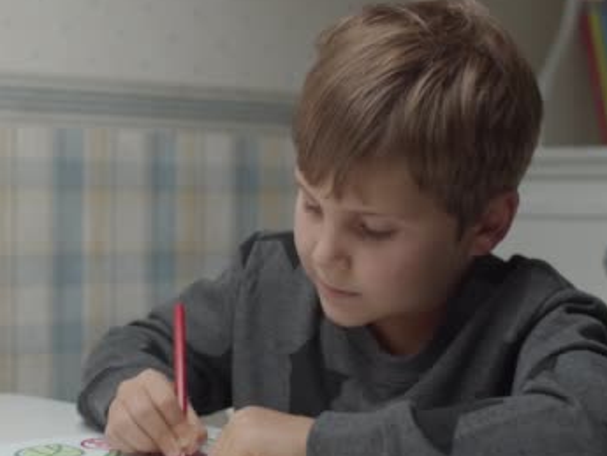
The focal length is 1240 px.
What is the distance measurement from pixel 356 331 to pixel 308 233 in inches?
5.5

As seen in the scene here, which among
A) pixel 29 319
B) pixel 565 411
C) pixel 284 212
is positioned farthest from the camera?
pixel 284 212

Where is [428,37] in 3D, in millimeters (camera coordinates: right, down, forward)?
(103, -156, 1026)

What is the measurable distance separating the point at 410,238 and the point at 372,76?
0.14m

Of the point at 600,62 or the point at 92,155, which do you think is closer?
the point at 92,155

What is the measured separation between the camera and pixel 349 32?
1.06 meters

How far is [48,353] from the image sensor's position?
182 centimetres

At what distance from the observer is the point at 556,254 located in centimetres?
203

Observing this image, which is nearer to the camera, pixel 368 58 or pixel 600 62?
pixel 368 58

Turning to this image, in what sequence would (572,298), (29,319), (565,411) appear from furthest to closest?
1. (29,319)
2. (572,298)
3. (565,411)

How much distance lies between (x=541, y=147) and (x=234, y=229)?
57cm

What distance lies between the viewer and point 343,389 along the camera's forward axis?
1.13 meters

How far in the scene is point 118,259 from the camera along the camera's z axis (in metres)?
1.89

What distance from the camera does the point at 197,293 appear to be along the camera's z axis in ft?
4.16

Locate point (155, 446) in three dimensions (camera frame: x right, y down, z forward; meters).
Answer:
(-0.11, 0.17, 0.96)

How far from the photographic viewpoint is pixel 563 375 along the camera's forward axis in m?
0.93

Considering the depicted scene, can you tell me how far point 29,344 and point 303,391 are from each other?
0.75m

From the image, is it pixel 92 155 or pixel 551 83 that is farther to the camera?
pixel 551 83

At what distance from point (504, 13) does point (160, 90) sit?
33.4 inches

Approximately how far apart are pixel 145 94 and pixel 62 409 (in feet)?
2.57

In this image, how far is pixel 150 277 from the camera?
1.93 meters

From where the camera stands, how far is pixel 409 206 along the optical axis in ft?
3.29

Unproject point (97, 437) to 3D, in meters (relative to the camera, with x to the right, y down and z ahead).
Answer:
(-0.18, 0.18, 1.05)
